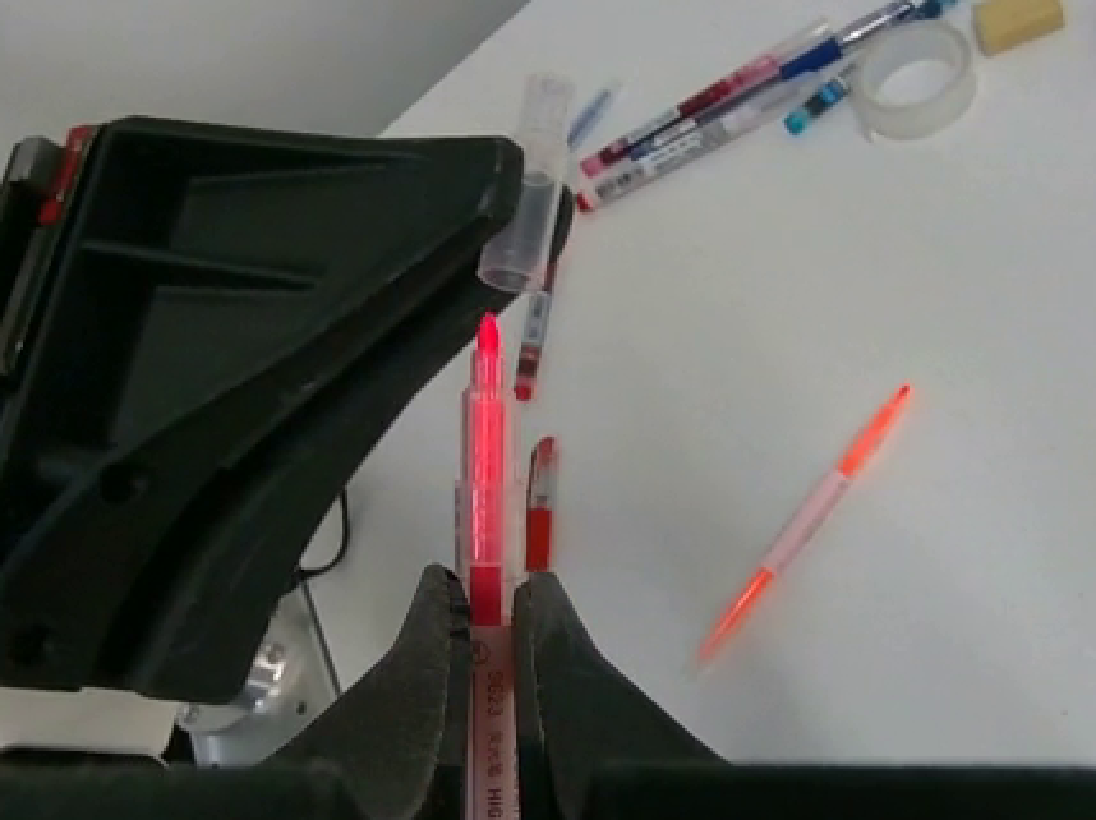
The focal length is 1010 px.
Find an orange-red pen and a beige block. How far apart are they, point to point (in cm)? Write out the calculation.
Orange-red pen: at (803, 530), depth ≈ 39.7 cm
Beige block: at (1020, 14), depth ≈ 43.0 cm
Gap in the image plane ≈ 24.3 cm
Depth gap = 43.0 - 39.7 = 3.3 cm
Straight-line distance = sqrt(gap in the image plane^2 + depth gap^2) = sqrt(24.3^2 + 3.3^2) = 24.5 cm
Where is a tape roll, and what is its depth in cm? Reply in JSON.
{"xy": [918, 65], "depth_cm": 45.7}
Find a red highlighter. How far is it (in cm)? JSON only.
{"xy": [486, 453], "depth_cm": 14.6}
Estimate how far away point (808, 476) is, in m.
0.409
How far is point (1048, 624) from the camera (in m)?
0.343
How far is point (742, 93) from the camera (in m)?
0.498
